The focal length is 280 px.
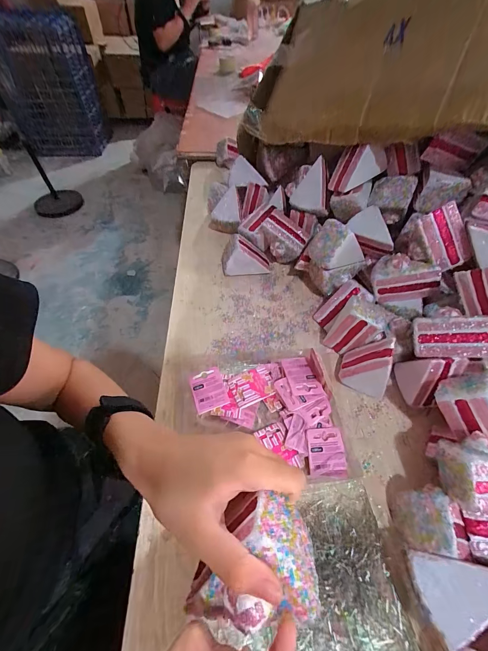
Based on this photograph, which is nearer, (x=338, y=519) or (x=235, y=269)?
(x=338, y=519)

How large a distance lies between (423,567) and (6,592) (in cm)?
38.4

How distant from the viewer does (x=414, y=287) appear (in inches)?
16.34

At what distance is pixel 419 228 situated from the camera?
0.382 metres

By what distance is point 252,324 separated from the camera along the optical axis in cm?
47.1

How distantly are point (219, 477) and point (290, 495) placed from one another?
54 mm

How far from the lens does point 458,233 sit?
38.1 centimetres

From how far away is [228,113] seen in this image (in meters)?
1.055

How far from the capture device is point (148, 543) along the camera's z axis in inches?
11.89

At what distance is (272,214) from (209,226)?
0.176 meters

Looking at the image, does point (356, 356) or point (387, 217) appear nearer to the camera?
point (356, 356)

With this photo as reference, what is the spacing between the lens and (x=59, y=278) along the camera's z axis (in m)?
1.556

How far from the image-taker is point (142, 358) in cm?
126.4

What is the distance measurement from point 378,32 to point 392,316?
46.5 cm

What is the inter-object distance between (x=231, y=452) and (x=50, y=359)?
217 millimetres

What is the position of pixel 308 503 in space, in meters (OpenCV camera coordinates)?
(0.073, 0.200, 0.317)

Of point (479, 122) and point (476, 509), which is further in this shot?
point (479, 122)

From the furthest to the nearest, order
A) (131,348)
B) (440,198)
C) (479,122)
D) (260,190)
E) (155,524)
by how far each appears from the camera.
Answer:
(131,348) → (260,190) → (440,198) → (479,122) → (155,524)

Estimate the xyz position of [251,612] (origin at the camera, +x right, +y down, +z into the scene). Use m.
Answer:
(0.004, 0.161, 0.159)

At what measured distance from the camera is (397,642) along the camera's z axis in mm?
263

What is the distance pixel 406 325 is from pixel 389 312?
39mm

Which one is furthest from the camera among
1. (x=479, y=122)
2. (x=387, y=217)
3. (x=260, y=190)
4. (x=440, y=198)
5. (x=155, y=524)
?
(x=260, y=190)

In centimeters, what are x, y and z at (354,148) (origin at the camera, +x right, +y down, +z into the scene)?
(17.5, -27.9, 44.6)
